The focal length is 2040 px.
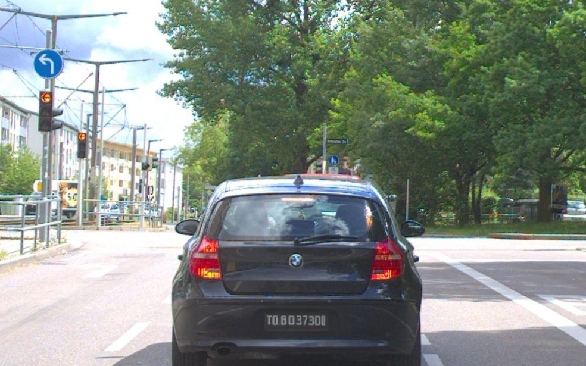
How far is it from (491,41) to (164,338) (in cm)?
6188

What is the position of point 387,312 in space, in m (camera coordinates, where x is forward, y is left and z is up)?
(13.21, -0.62, -0.84)

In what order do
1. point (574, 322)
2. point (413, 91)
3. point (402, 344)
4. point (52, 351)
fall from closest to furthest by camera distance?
1. point (402, 344)
2. point (52, 351)
3. point (574, 322)
4. point (413, 91)

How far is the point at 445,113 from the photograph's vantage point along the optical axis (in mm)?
76505

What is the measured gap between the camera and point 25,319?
20.0m

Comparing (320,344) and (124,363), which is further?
(124,363)

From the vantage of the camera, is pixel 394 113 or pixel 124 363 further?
pixel 394 113

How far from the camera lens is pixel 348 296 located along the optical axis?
13.2 meters

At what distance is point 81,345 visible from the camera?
17189 mm

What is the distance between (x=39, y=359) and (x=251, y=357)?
9.77ft

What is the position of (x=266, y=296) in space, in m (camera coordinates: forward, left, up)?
(13.30, 0.17, -0.73)

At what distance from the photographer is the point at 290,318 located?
13262 millimetres

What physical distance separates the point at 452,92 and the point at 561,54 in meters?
7.82

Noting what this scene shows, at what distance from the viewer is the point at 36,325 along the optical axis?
19098 millimetres

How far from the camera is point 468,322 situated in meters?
20.1

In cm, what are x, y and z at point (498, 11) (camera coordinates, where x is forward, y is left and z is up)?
(7211, -726, 606)

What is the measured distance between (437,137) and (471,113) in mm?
1560

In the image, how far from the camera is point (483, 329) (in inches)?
743

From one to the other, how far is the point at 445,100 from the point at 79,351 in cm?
5972

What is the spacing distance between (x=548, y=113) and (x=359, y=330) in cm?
6652

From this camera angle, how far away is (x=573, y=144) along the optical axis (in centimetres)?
7706

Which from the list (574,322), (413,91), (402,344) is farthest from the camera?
(413,91)
